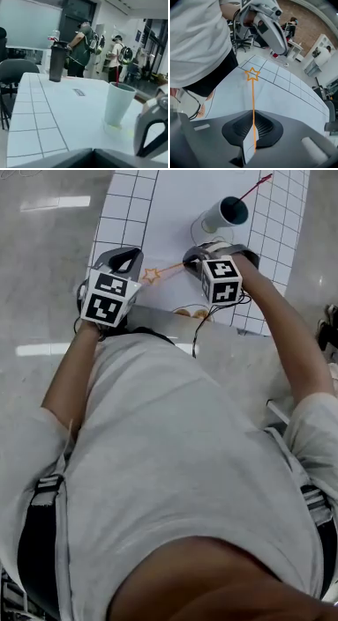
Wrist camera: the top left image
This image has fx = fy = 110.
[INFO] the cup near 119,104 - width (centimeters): 6.8
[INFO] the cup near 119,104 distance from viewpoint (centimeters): 31.4
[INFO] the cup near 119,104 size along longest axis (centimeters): 14.5
